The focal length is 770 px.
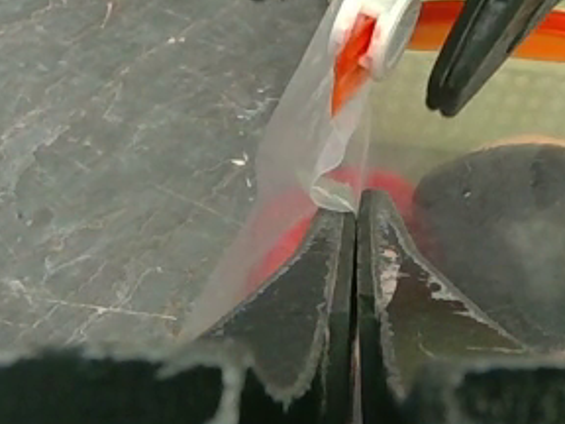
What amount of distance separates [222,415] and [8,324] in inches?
14.56

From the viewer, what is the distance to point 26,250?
1.346 feet

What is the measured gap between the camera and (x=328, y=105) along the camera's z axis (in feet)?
0.406

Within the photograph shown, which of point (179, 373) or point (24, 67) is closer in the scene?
point (179, 373)

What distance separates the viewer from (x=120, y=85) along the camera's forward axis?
506 millimetres

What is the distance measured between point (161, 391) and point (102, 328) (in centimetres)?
36.3

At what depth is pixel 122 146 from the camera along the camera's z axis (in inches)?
18.43

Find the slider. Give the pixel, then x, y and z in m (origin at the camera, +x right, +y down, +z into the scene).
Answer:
(377, 22), at (0.014, -0.028, 0.111)

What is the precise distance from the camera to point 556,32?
0.154 metres

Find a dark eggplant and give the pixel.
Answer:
(524, 222)

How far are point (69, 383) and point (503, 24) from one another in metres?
0.086

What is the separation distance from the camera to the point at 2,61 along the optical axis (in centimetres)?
50.5

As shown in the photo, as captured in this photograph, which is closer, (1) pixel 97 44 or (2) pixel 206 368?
(2) pixel 206 368

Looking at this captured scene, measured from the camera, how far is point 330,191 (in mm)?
133

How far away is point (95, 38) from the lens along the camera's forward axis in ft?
1.755

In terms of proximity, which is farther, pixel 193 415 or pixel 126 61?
pixel 126 61

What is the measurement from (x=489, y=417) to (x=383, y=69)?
0.088 meters

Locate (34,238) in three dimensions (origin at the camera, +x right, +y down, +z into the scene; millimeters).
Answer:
(-127, 12, 416)

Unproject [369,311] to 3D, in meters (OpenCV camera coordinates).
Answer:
(0.010, 0.011, 0.091)
